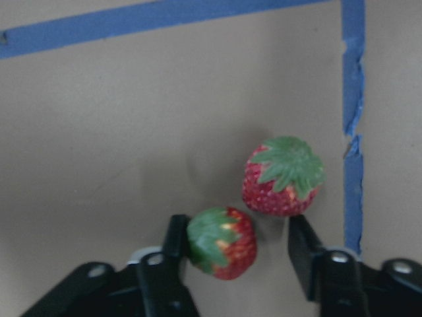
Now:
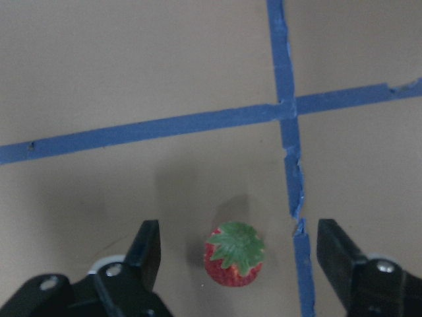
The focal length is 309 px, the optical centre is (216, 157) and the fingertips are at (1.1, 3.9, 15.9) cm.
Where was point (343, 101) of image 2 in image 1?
out of view
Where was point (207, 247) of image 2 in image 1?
[250, 169]
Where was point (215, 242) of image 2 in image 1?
[263, 161]
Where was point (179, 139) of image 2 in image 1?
[207, 27]
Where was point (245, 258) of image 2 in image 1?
[305, 177]
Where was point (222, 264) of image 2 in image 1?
[274, 186]
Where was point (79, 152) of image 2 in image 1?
[70, 46]
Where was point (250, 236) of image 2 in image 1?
[307, 151]
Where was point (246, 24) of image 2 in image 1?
out of view
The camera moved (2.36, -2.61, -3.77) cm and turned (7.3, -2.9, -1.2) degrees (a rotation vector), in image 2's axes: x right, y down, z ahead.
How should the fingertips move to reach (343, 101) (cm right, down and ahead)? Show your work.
In image 1: out of view, so can't triangulate
Estimated depth ≈ 16.4 cm
Right of the camera = (x - centre x) * depth / focal length = (343 - 216) * 16.4 / 309 = 6.7 cm
Down from the camera = (y - centre y) * depth / focal length = (101 - 157) * 16.4 / 309 = -3.0 cm
From the fingertips = (right, down, depth) - fingertips = (6.7, -3.0, 16.4) - (1.1, 3.9, 15.9) = (5.6, -6.9, 0.5) cm
Would the fingertips close on that exact spot? no
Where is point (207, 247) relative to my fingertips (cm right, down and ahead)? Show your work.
In image 1: (250, 169)
Lens distortion: small
With the camera's turn undone = (250, 169) rotated by (-7.3, 2.9, 1.2) degrees = (266, 210)
Disparity in x = 266 - 207 = 59 px
Pixels from centre = 266 - 216 = 50 px
Depth = (focal length * move right - pixels from centre * move ahead) / disparity = (309 * 2.36 - 50 * (-3.77)) / 59 = (729.24 - (-188.5)) / 59 = 917.74 / 59 = 15.6 cm
Right of the camera = (x - centre x) * depth / focal length = (207 - 216) * 15.6 / 309 = -0.5 cm
Down from the camera = (y - centre y) * depth / focal length = (247 - 157) * 15.6 / 309 = 4.5 cm
From the fingertips = (right, down, depth) - fingertips = (-0.5, 4.5, 15.6) - (1.1, 3.9, 15.9) = (-1.6, 0.6, -0.3) cm
Would the fingertips close on that exact spot? yes
